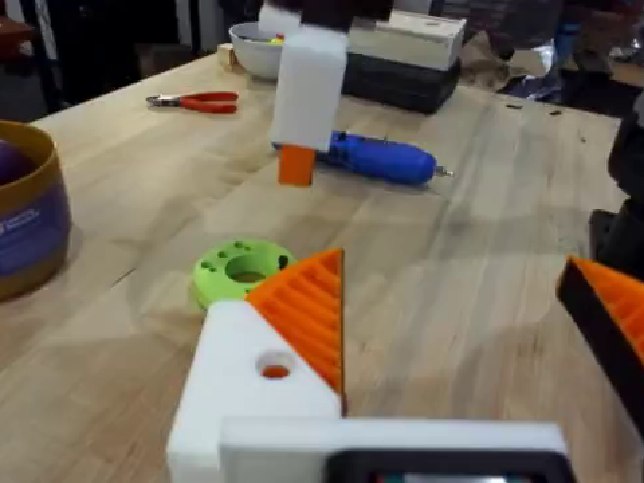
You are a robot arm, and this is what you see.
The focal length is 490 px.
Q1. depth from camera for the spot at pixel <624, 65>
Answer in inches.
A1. 52.2 in

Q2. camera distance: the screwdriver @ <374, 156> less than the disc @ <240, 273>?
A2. no

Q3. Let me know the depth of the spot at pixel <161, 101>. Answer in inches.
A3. 29.0 in

